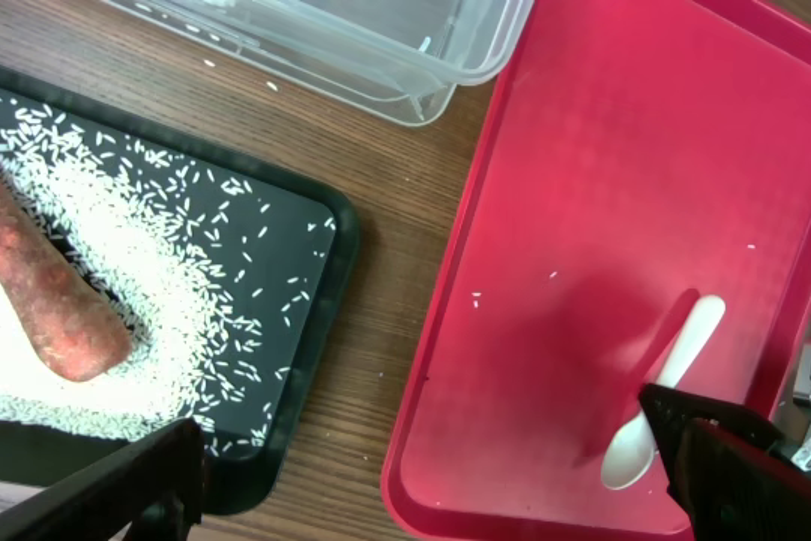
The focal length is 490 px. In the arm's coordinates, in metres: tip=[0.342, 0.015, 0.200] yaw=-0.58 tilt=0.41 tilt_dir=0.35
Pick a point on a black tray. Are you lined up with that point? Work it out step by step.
Black tray: at (15, 453)
Spot straight below the gripper: (357, 282)
Gap right in the picture ≈ -0.179 m
Gap up in the picture ≈ -0.081 m
Picture right, in the arm's axes = (cos(yaw), sin(yaw)) = (cos(-0.58), sin(-0.58)) = (0.836, -0.548)
Picture up, in the arm's axes = (-sin(yaw), cos(yaw)) = (0.548, 0.836)
Move = gap right · picture right + gap up · picture up = -0.179 · (0.836, -0.548) + (-0.081) · (0.548, 0.836) = (-0.194, 0.030) m
New position = tip + move = (0.342, 0.015) + (-0.194, 0.030) = (0.148, 0.045) m
Length of the move = √((-0.194)² + 0.030²) = 0.196 m
Lined up (within 0.02 m)? 0.196 ≥ 0.02, so no
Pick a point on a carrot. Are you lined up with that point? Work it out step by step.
Carrot: at (78, 335)
Spot straight below the gripper: (357, 282)
Gap right in the picture ≈ -0.135 m
Gap up in the picture ≈ -0.016 m
Picture right, in the arm's axes = (cos(yaw), sin(yaw)) = (cos(-0.58), sin(-0.58)) = (0.836, -0.548)
Picture up, in the arm's axes = (-sin(yaw), cos(yaw)) = (0.548, 0.836)
Move = gap right · picture right + gap up · picture up = -0.135 · (0.836, -0.548) + (-0.016) · (0.548, 0.836) = (-0.122, 0.061) m
New position = tip + move = (0.342, 0.015) + (-0.122, 0.061) = (0.220, 0.076) m
Length of the move = √((-0.122)² + 0.061²) = 0.136 m
Lined up (within 0.02 m)? 0.136 ≥ 0.02, so no
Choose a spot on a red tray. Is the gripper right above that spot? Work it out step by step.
Red tray: at (679, 134)
Spot straight below the gripper: (357, 282)
Gap right in the picture ≈ 0.224 m
Gap up in the picture ≈ 0.099 m
Picture right, in the arm's axes = (cos(yaw), sin(yaw)) = (cos(-0.58), sin(-0.58)) = (0.836, -0.548)
Picture up, in the arm's axes = (-sin(yaw), cos(yaw)) = (0.548, 0.836)
Move = gap right · picture right + gap up · picture up = 0.224 · (0.836, -0.548) + 0.099 · (0.548, 0.836) = (0.242, -0.040) m
New position = tip + move = (0.342, 0.015) + (0.242, -0.040) = (0.584, -0.025) m
Length of the move = √(0.242² + (-0.040)²) = 0.245 m
Lined up (within 0.02 m)? 0.245 ≥ 0.02, so no
